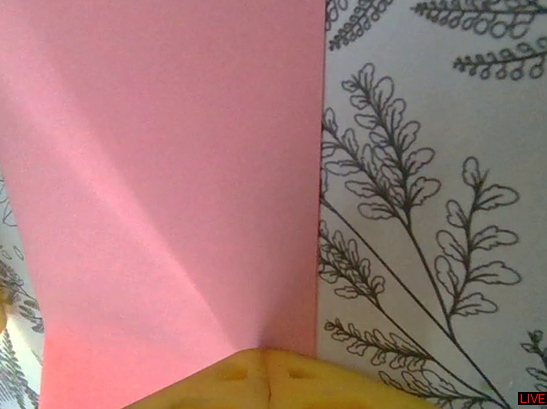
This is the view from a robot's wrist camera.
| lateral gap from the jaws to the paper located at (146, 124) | Left by 24 millimetres. |
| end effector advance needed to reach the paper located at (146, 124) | 16 millimetres. |
